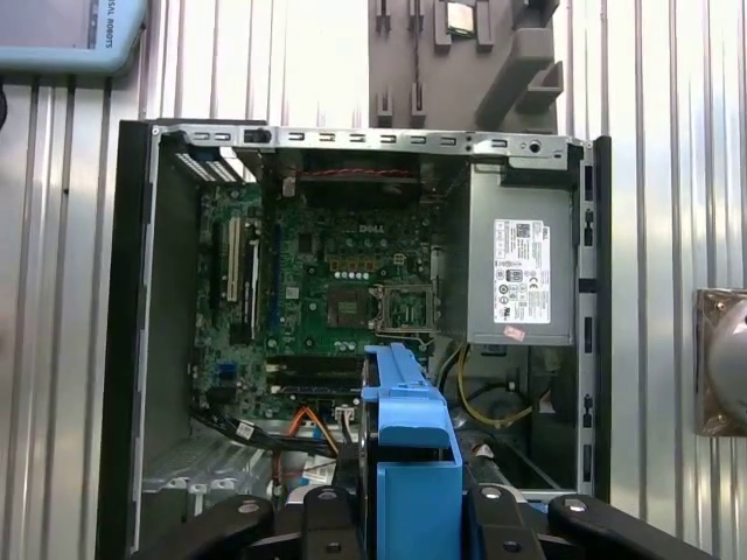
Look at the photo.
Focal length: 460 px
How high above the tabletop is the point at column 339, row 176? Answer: ~160 mm.
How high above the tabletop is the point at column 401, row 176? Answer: ~158 mm.
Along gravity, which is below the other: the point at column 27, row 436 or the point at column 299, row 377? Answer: The point at column 27, row 436.
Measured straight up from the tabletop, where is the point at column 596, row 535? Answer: ~398 mm.
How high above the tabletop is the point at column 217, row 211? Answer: ~18 mm.
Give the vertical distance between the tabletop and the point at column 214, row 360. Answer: ~18 mm.
